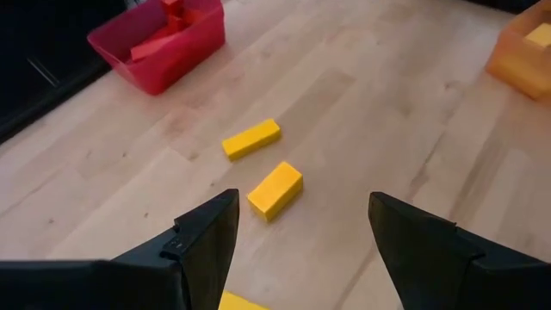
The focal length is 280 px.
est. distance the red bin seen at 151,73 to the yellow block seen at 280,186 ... 25.9 cm
